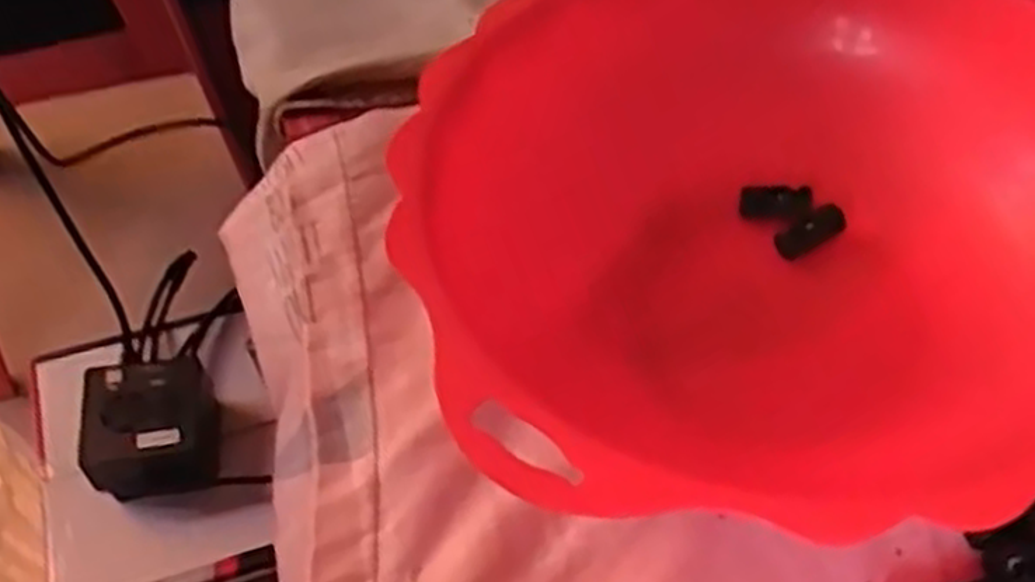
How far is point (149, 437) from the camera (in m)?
0.670
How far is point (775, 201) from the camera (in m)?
0.400
